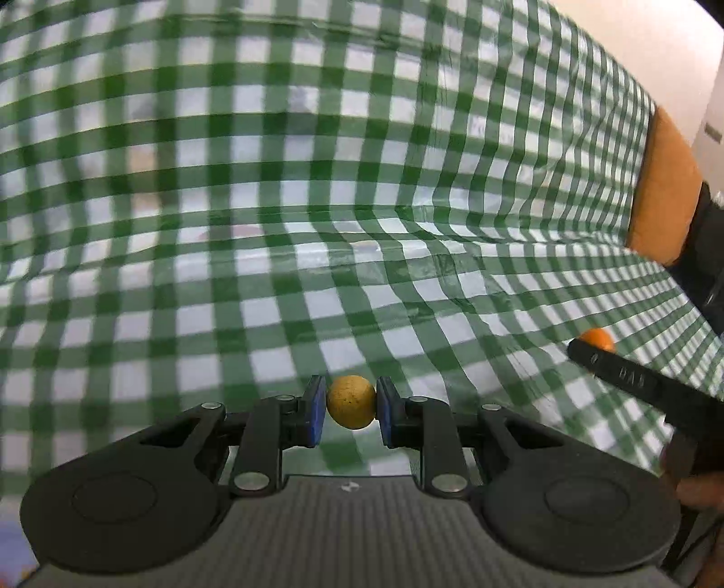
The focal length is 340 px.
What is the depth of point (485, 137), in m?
0.411
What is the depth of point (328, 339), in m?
0.292
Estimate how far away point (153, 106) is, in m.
0.259
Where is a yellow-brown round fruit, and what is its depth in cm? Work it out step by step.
Pixel: (350, 396)
Endpoints: (351, 375), (351, 429)
Apparent size = 429 - 375 = 54 px
True size ≈ 2.2 cm
Distance from the camera = focal length * true size / apparent size = 340 * 2.2 / 54 = 13.9 cm
